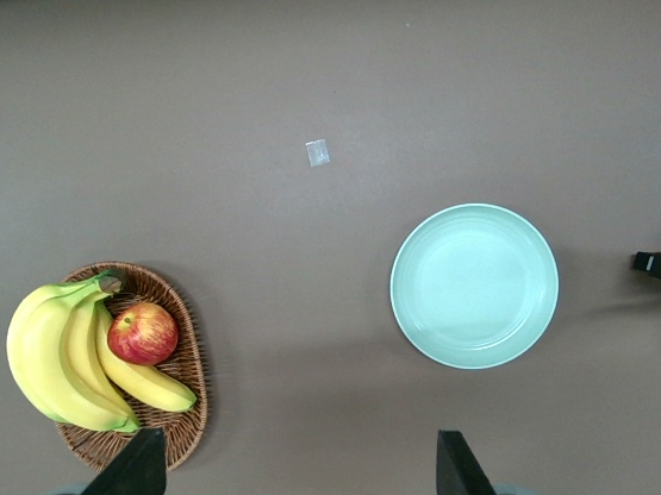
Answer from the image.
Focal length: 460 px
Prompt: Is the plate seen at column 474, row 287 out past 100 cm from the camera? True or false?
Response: False

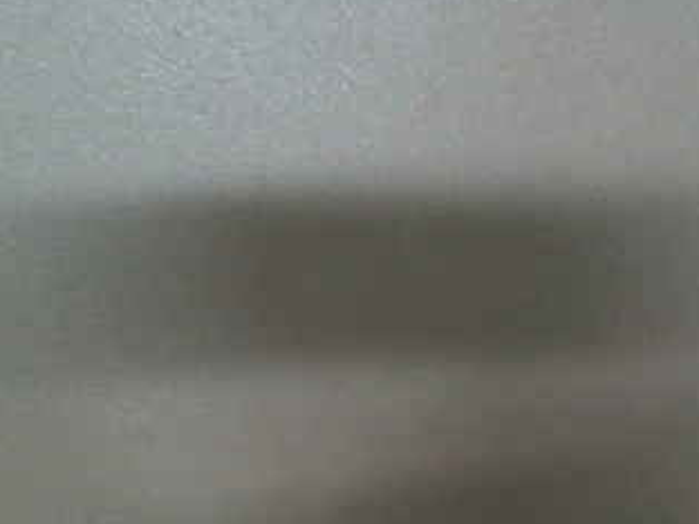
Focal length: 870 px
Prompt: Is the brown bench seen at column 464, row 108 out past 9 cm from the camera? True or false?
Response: True

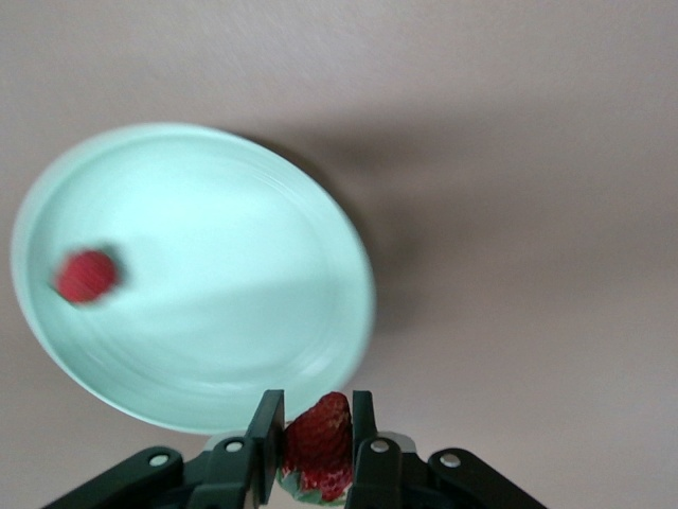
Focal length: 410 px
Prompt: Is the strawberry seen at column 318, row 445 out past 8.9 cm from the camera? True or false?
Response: True

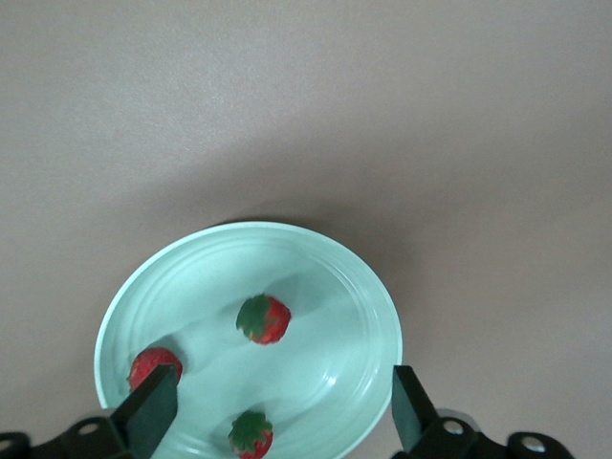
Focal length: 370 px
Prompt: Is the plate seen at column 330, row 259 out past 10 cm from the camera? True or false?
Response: True

